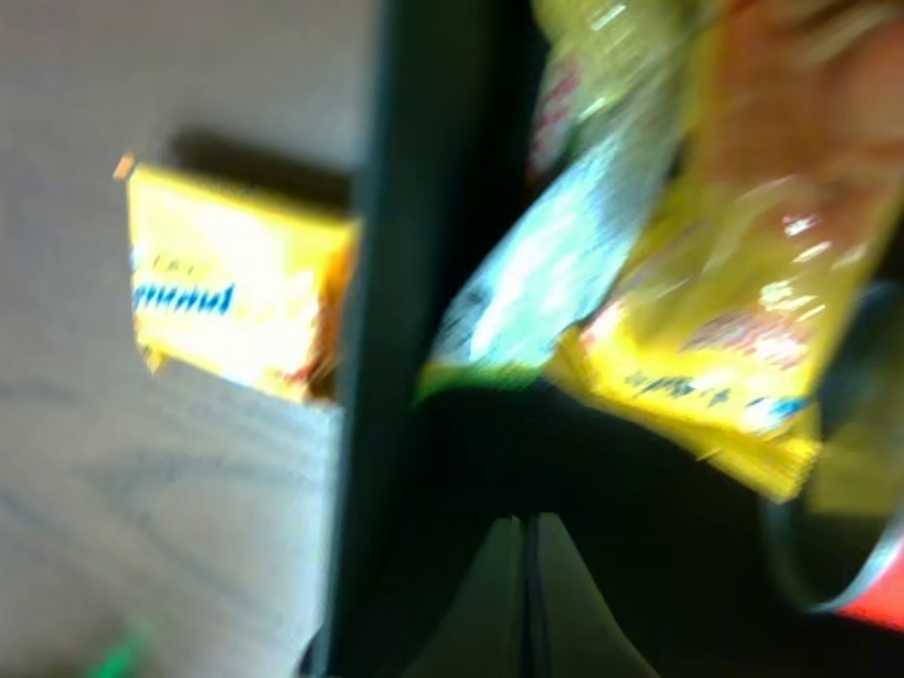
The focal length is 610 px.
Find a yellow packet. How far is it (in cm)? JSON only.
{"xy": [242, 255], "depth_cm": 14.9}
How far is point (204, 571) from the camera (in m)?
0.229
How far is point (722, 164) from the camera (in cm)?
10.4
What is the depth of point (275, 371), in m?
0.159
